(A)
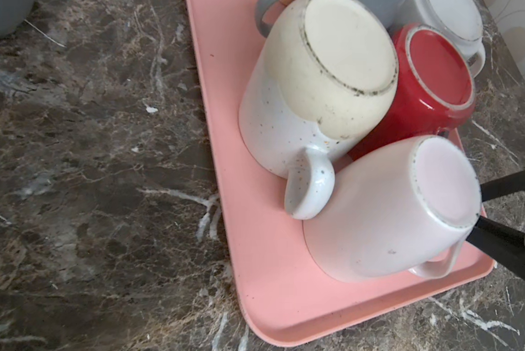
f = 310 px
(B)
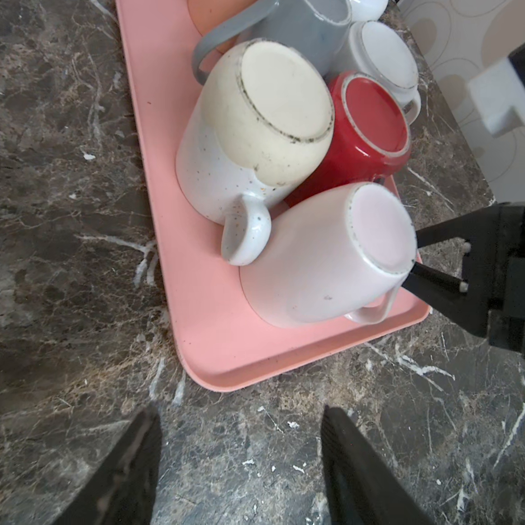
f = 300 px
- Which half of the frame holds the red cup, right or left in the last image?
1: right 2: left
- 1
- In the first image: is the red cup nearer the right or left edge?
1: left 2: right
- 2
